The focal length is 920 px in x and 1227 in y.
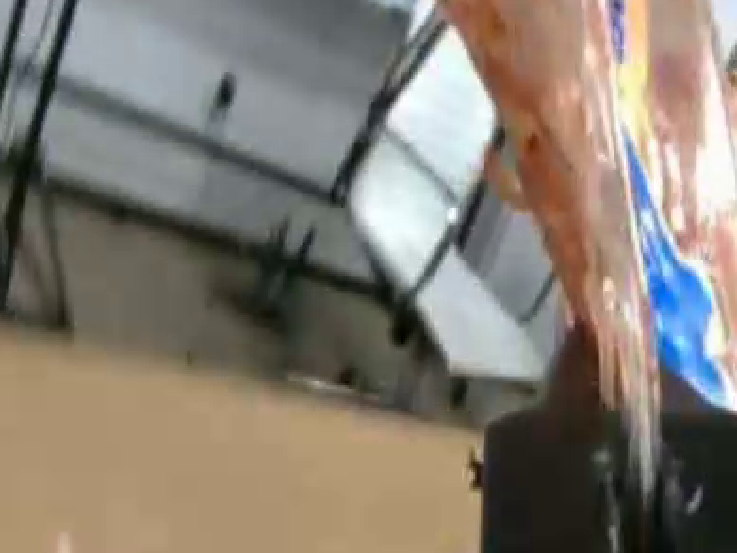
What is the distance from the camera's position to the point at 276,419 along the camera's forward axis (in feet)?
2.547

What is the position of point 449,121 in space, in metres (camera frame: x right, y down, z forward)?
(0.247, -0.337, 2.728)

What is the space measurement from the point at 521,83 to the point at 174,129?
2901 mm

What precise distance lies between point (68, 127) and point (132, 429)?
2.395m

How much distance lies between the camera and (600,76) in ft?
0.416

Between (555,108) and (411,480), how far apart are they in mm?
700

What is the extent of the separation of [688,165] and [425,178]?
7.367ft

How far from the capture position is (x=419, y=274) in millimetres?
2331

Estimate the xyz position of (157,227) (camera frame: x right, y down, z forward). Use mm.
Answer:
(-659, -111, 3140)

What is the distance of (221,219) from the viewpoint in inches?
127.69

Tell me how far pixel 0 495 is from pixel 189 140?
249.2 cm

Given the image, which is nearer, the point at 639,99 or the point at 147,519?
the point at 639,99

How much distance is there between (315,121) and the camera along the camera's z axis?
3376 millimetres

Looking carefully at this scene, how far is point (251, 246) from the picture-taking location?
10.865 feet

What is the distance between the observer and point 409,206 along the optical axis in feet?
7.851

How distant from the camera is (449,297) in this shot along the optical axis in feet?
8.225

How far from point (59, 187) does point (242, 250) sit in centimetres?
60.4

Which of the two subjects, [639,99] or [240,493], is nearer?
[639,99]

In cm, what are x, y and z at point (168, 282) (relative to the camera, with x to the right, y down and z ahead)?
(-59.1, 1.9, 295.4)

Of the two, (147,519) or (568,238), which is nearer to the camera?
(568,238)

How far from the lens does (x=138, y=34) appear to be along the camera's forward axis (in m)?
2.986
